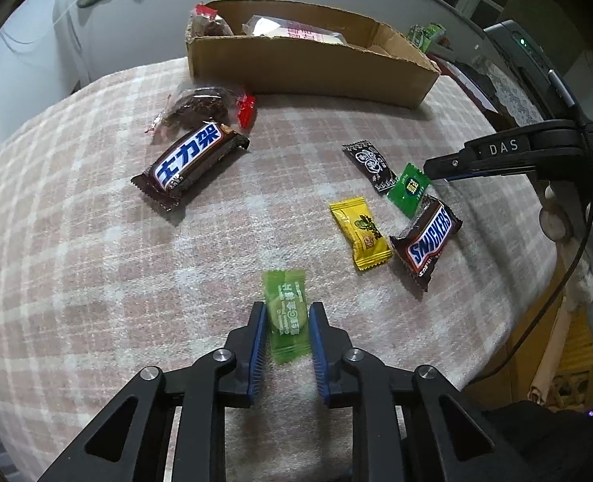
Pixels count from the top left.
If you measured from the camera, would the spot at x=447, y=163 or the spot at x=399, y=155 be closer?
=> the spot at x=447, y=163
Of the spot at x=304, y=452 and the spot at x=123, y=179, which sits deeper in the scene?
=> the spot at x=123, y=179
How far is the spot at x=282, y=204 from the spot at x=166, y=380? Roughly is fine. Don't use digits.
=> one hundred seventeen millimetres
